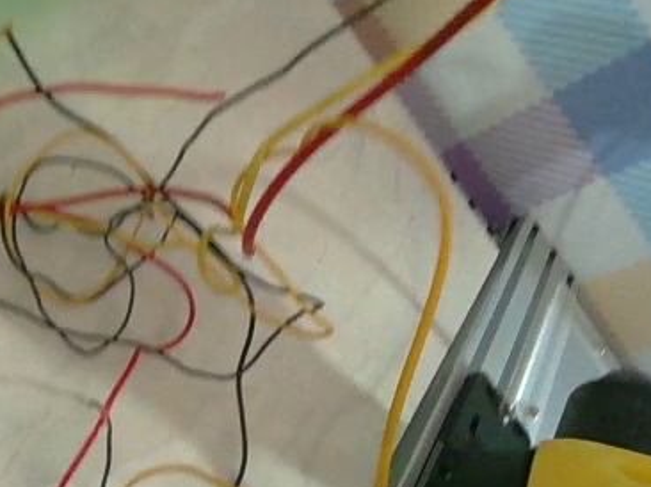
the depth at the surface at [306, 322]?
Approximately 16 inches.
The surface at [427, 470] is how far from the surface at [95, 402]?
Approximately 9 inches.
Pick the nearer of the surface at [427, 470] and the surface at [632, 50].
The surface at [427, 470].
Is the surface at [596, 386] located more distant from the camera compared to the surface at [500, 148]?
Nope.
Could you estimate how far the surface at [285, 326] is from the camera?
Approximately 16 inches.
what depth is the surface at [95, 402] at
Approximately 12 inches.
